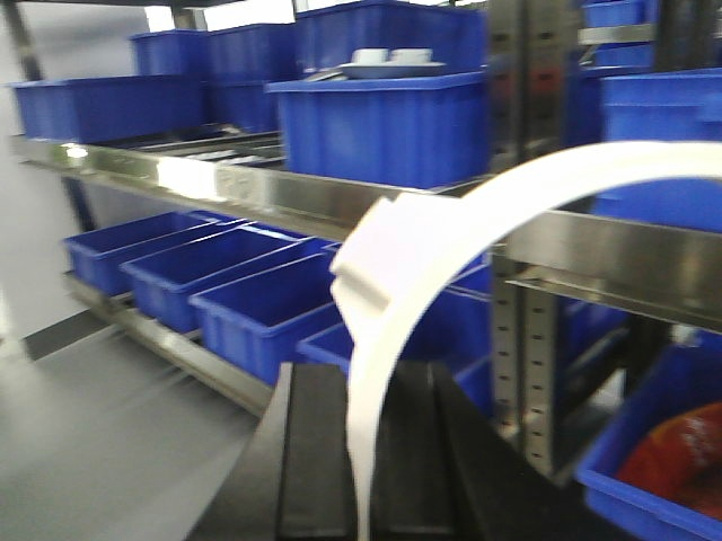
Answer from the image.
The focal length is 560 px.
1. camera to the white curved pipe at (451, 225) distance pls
9.6cm
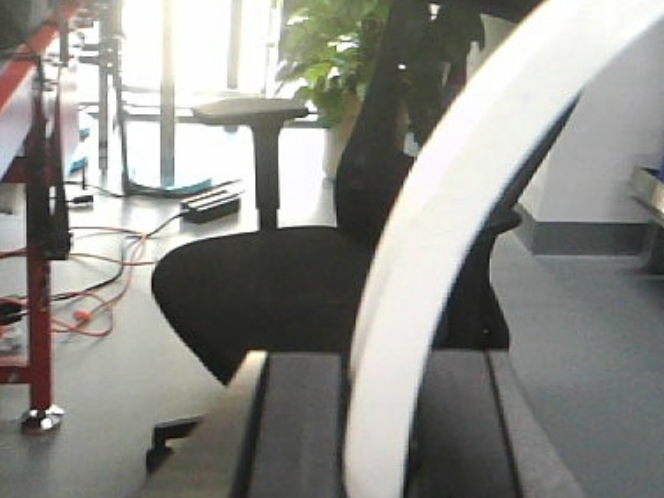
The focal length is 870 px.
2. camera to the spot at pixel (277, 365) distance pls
10.2cm
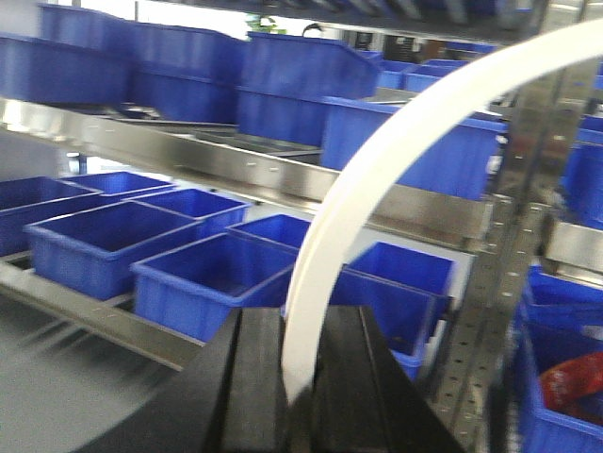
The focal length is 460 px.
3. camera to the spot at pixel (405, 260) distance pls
198.8cm
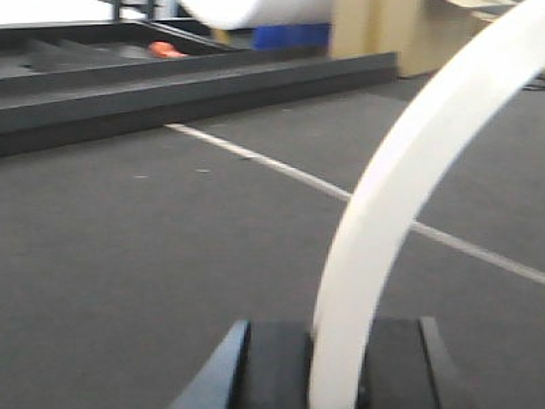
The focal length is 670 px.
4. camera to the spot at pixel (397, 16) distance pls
182.6cm
